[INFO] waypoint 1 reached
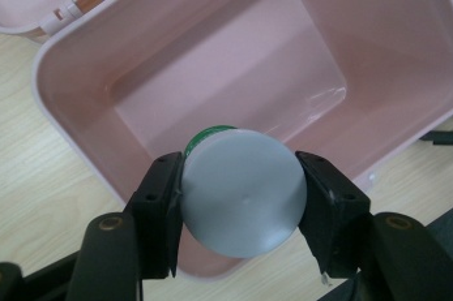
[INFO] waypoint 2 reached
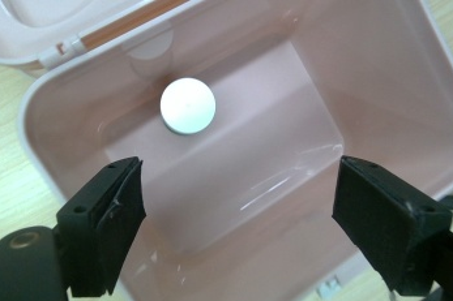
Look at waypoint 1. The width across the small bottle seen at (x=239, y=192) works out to 4.0 centimeters.
